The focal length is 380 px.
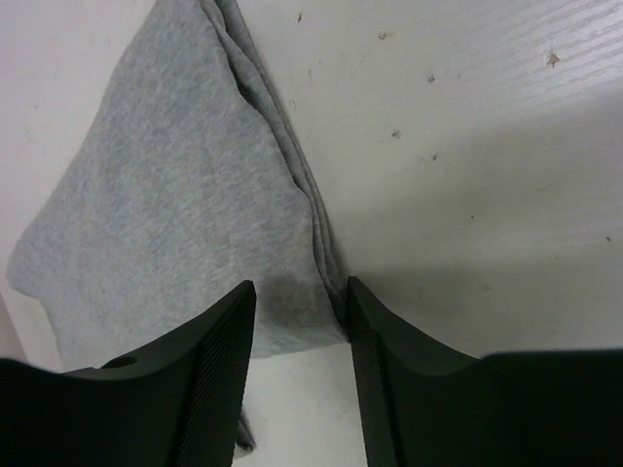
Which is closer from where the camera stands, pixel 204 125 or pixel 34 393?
pixel 34 393

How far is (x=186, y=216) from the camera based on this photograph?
0.21 m

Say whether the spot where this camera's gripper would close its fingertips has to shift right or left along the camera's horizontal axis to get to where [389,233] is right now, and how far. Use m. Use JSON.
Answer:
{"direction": "right", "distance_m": 0.032}

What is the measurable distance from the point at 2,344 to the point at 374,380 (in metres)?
0.81

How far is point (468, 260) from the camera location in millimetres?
119

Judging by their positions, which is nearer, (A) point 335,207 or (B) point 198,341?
(B) point 198,341

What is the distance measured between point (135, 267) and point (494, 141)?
0.813 feet

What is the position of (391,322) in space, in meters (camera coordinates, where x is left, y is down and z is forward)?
(-0.020, 0.022, 0.099)

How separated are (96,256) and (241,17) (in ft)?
0.80

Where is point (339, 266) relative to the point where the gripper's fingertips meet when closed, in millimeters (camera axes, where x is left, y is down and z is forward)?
(-15, -8, 5)

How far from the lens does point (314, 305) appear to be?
6.33 inches

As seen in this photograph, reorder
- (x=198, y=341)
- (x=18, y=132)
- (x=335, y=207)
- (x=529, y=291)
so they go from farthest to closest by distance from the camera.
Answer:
(x=18, y=132), (x=335, y=207), (x=529, y=291), (x=198, y=341)

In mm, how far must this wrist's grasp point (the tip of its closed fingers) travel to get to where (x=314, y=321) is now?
23

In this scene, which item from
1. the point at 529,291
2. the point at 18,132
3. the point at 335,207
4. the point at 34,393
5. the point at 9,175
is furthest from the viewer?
the point at 9,175

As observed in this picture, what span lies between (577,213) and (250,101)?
0.12m

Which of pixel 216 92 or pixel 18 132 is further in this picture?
pixel 18 132

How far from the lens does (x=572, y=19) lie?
8.8 cm

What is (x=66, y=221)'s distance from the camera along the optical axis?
33.5 centimetres

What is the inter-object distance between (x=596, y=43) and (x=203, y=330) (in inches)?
4.50

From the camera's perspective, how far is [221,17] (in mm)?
156

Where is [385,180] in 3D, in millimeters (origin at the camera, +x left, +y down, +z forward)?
(-25, -19, 130)

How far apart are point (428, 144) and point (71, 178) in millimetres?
292

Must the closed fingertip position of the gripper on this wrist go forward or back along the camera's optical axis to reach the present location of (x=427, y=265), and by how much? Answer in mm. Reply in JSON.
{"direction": "back", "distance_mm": 20}

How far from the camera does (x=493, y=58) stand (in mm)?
100

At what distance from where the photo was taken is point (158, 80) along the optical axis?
0.19 m

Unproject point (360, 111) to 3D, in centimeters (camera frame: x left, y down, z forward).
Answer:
(-1.6, -4.2, 12.8)

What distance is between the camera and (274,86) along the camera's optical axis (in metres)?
0.15
